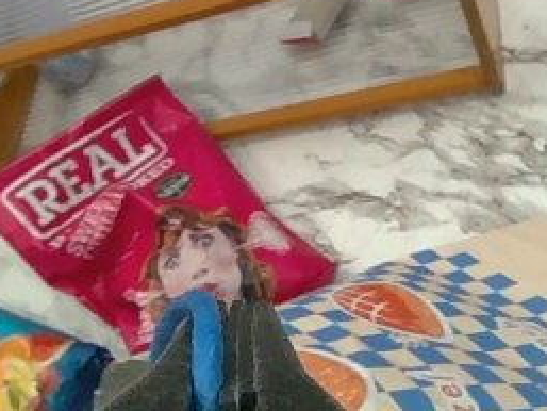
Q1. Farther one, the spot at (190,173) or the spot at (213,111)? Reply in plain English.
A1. The spot at (213,111) is further away.

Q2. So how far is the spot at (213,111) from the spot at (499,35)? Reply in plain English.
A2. That's roughly 10.1 inches.

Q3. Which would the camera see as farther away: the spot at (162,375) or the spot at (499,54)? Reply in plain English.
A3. The spot at (499,54), I'd say.

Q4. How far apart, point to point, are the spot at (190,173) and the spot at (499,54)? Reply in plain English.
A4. Approximately 9.9 inches.

